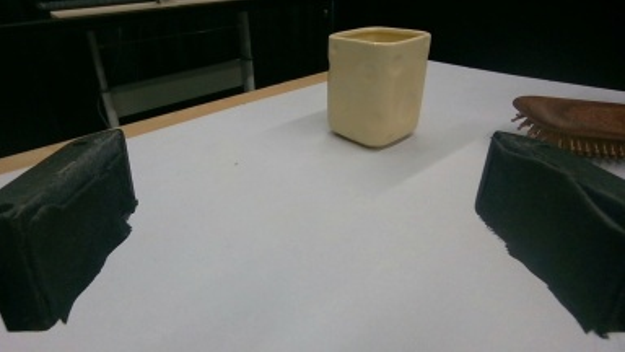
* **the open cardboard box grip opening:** not found
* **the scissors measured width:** not in the image
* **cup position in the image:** (376,83)
